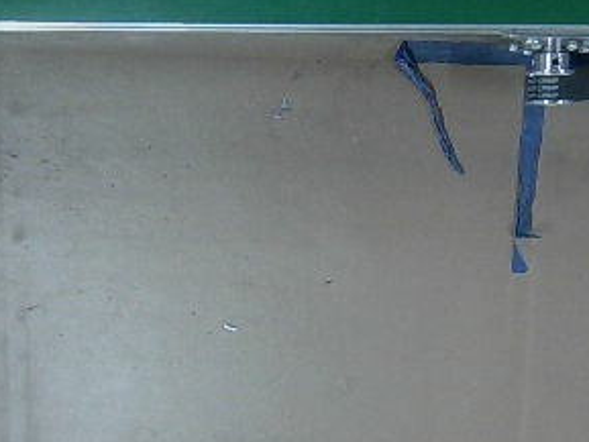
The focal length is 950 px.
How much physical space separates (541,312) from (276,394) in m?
0.137

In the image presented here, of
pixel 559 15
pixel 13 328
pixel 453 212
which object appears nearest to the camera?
pixel 559 15

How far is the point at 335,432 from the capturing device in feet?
1.532

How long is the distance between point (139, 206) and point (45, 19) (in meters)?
0.107

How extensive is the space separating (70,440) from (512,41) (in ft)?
0.950

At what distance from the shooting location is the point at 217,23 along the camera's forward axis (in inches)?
15.20

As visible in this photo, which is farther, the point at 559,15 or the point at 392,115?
the point at 392,115

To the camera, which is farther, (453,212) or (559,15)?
(453,212)

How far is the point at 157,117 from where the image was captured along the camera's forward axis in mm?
466

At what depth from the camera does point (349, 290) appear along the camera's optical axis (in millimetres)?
461

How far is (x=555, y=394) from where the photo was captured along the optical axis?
452 millimetres

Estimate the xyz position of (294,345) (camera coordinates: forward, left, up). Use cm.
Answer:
(46.6, 0.0, -6.1)

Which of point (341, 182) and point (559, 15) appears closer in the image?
point (559, 15)

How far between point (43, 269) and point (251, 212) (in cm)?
10.7

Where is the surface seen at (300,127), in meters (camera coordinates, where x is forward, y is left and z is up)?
(0.458, -0.003, 0.044)

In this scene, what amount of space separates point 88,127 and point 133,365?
11.8 cm

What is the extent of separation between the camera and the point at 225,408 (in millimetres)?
473

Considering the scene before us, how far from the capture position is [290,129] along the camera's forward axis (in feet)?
1.505

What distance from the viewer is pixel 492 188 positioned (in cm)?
44.9

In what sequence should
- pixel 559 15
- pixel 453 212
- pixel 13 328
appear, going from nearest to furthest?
pixel 559 15 < pixel 453 212 < pixel 13 328

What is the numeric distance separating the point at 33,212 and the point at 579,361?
10.86 inches

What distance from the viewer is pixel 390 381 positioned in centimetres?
46.2

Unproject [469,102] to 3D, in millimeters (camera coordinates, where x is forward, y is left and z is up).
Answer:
(447, -82, 55)
